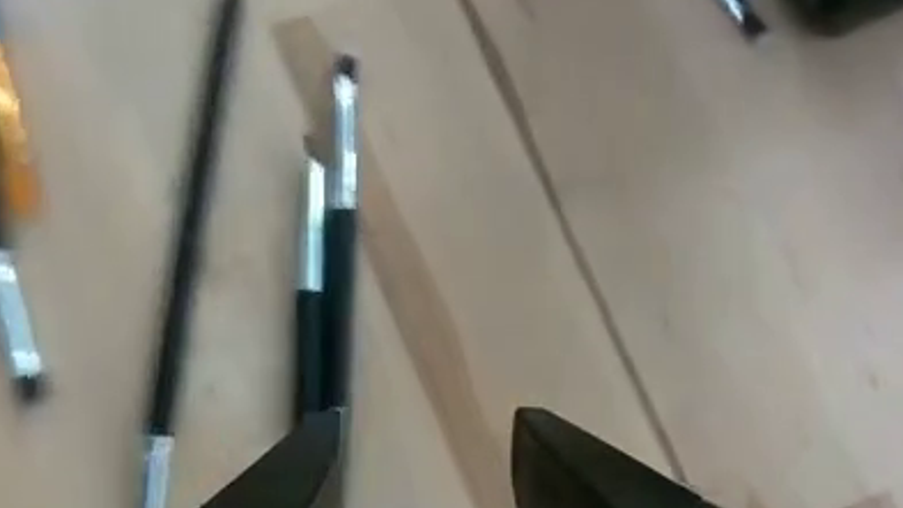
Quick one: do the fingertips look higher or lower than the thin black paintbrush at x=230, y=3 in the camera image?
lower

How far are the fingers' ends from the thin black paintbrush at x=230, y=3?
12.5 cm

